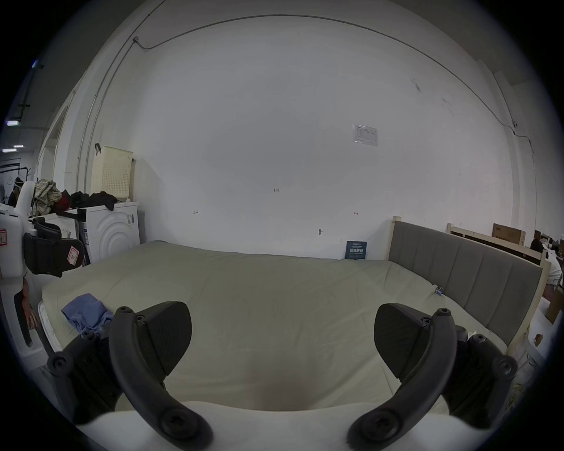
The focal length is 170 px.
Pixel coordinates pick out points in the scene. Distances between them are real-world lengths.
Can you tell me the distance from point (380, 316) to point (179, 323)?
4.49 inches

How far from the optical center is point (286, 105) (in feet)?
3.529

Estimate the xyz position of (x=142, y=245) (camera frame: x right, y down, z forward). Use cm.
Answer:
(-111.4, 15.3, 102.0)

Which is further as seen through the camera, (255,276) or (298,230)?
(298,230)

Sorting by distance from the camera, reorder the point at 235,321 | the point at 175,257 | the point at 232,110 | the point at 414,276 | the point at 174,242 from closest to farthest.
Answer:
1. the point at 235,321
2. the point at 414,276
3. the point at 175,257
4. the point at 232,110
5. the point at 174,242

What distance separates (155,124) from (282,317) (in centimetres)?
188.4

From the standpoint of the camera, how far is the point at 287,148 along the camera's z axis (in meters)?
1.130

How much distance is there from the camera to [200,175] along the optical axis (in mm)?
1179

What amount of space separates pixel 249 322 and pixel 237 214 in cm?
86.5

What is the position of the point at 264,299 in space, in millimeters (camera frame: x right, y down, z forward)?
(-68, 291, 615)

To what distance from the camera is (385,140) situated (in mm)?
1082

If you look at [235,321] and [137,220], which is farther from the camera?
[137,220]

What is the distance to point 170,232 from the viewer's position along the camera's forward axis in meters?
1.256

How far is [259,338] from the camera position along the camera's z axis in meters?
0.410

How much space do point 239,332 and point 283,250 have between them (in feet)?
2.733

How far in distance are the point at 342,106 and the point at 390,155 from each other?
551 mm

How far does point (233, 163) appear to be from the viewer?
3.800ft

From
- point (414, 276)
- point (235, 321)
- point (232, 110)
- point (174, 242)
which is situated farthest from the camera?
point (174, 242)

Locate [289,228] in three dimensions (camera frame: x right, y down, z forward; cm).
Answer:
(5.4, 2.0, 121.4)

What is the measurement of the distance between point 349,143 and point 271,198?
2.408 feet

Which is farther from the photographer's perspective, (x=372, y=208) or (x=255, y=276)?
(x=372, y=208)

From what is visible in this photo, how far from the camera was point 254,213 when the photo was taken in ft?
3.958

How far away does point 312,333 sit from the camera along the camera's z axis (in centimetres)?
44.0
